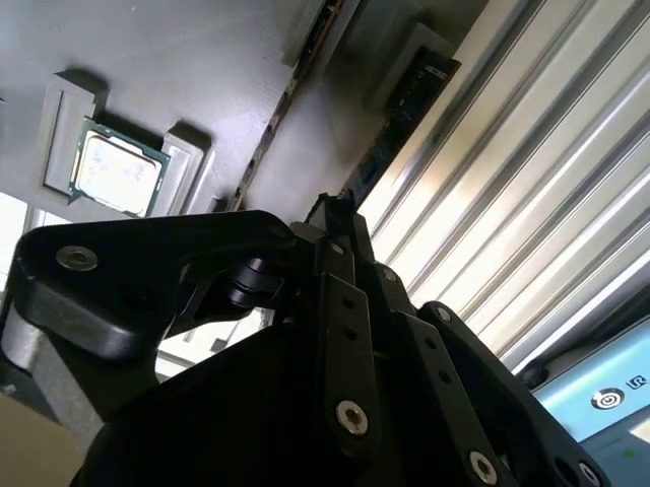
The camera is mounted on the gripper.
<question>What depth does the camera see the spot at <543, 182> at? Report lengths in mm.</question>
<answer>197 millimetres</answer>
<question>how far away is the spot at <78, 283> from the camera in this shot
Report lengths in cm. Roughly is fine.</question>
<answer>7 centimetres</answer>
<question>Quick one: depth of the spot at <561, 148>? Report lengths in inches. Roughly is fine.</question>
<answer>7 inches</answer>
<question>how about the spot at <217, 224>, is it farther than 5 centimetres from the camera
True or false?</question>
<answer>true</answer>
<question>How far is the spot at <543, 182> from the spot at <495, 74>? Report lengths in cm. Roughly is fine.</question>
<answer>6 centimetres</answer>
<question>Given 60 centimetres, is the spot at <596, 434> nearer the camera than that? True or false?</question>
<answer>true</answer>
